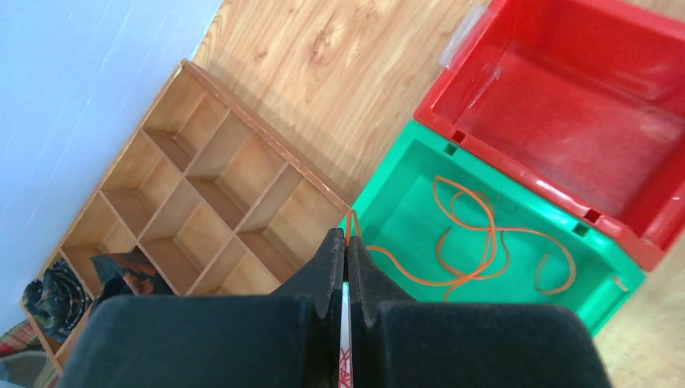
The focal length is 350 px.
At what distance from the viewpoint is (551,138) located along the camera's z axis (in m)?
0.276

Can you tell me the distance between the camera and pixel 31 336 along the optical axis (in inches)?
16.59

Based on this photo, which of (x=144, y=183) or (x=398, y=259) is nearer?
(x=398, y=259)

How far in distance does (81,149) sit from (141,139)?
0.061 m

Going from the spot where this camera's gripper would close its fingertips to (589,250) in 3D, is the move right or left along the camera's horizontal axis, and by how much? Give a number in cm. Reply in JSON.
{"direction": "right", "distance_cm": 14.4}

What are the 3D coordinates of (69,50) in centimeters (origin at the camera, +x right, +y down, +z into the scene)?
(-25.4, -13.4, 31.4)

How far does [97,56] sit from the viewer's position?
334 mm

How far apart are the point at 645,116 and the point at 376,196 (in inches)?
8.25

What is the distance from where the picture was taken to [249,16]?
15.42 inches

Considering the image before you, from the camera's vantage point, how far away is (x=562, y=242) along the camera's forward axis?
0.238 metres

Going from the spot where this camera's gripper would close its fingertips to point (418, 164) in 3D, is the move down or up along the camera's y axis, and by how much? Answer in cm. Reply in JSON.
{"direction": "up", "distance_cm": 4.5}

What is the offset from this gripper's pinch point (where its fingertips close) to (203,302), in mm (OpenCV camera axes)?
(-14, -8, -115)

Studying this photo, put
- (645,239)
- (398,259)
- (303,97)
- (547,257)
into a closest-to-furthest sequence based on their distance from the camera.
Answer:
(645,239) < (547,257) < (398,259) < (303,97)

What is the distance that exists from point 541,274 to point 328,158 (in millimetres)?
211

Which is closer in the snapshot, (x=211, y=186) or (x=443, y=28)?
(x=443, y=28)

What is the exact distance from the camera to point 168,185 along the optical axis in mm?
404

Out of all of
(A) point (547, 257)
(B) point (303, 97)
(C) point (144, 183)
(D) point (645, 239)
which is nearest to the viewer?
(D) point (645, 239)

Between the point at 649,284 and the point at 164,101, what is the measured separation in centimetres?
46.1

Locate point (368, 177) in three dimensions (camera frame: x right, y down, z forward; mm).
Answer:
(19, -19, 329)

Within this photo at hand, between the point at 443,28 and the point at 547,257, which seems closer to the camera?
the point at 547,257

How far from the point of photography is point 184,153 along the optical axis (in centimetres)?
38.9

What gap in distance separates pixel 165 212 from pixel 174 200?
0.055 ft

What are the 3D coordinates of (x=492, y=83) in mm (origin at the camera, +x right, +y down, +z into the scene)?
(122, -97, 294)

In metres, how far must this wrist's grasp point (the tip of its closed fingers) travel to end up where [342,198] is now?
0.150

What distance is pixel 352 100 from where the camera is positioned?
340 millimetres

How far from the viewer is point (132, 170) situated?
0.393m

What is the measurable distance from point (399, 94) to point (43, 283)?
41.5cm
